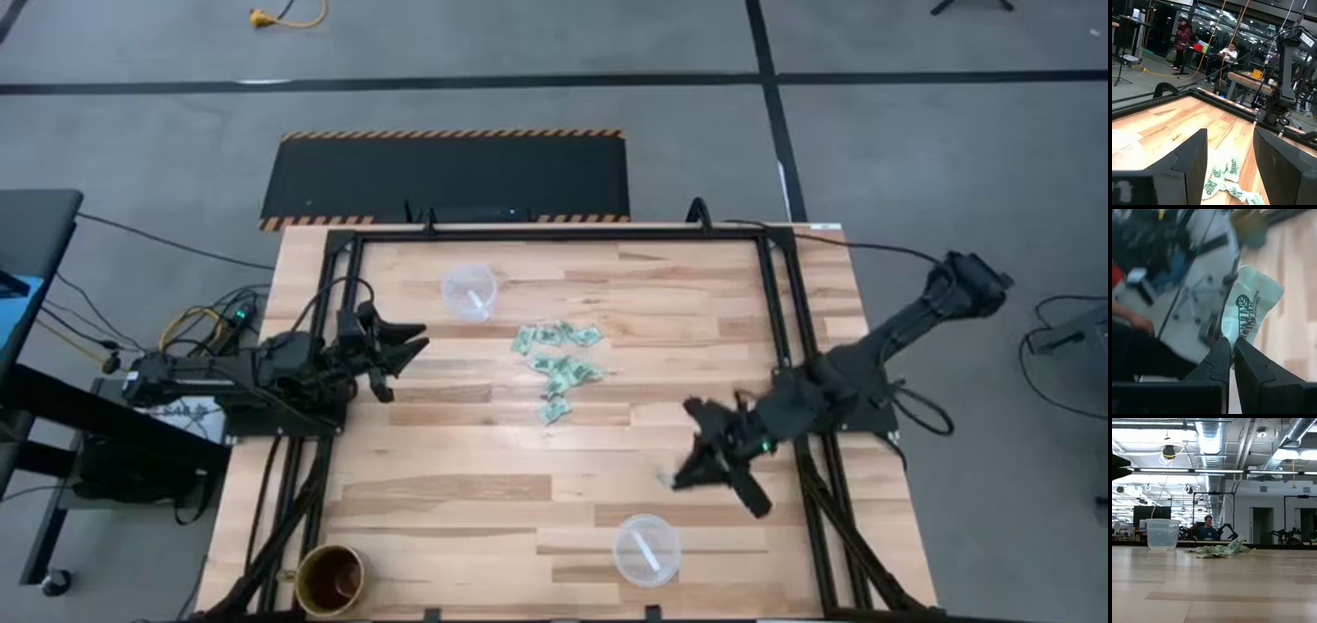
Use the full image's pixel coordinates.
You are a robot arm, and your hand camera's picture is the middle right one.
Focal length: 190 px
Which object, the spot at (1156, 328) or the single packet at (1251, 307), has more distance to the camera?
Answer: the spot at (1156, 328)
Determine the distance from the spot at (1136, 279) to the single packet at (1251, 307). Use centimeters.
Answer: around 153.2 cm
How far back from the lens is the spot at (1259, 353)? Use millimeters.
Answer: around 81 mm
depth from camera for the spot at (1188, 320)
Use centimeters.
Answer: around 197.7 cm
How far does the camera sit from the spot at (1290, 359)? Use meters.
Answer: around 0.318 m
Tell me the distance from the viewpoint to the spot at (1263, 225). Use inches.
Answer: around 21.1 in
